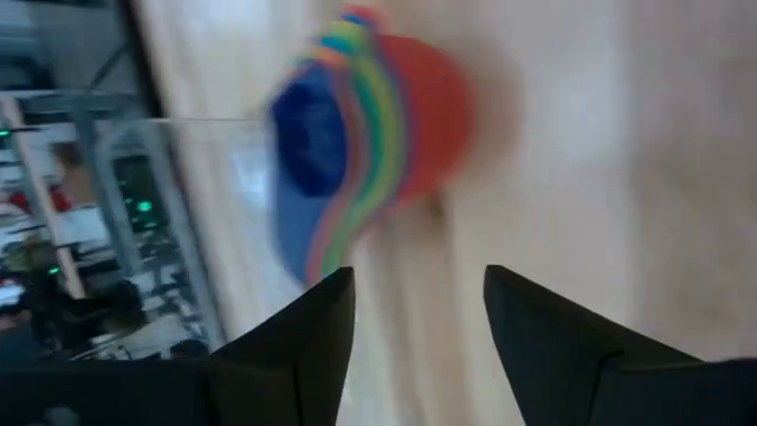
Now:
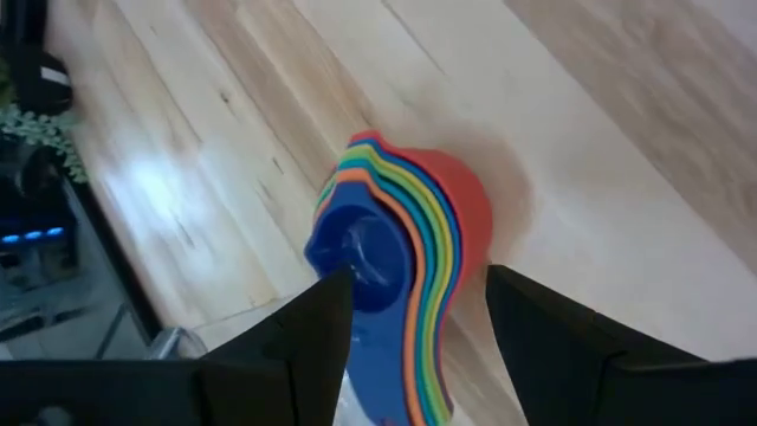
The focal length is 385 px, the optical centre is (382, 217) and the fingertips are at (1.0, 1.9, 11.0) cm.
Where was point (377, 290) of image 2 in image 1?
[322, 175]
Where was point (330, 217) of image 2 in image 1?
[296, 88]
